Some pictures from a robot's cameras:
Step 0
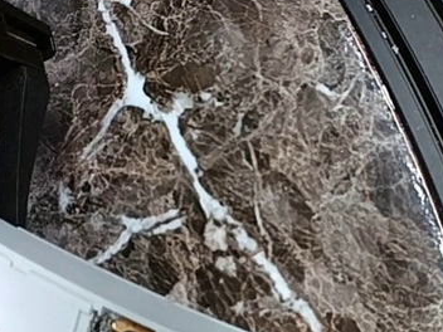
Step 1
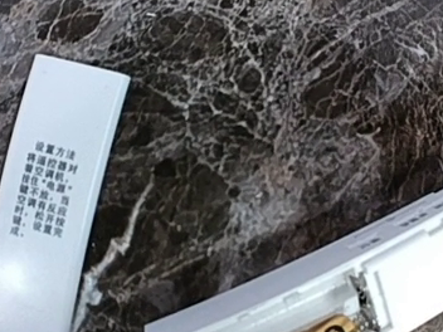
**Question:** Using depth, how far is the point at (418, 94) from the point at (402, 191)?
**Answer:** 3.4 cm

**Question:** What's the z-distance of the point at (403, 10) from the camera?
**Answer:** 13.6 cm

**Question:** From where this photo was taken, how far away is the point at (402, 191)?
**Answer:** 13.3 cm

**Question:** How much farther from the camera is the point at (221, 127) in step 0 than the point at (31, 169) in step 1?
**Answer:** 9.1 cm

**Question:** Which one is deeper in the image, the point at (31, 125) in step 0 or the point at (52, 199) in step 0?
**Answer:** The point at (52, 199) in step 0

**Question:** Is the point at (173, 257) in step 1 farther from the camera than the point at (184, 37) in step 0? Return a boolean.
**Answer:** False

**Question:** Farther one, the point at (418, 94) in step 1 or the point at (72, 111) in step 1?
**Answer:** The point at (418, 94) in step 1

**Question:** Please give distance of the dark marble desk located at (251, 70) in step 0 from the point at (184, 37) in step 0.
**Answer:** 4.1 cm

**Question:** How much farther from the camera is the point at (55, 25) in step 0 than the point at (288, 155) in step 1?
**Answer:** 11.1 cm

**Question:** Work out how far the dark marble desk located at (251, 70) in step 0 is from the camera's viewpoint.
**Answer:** 20.3 cm

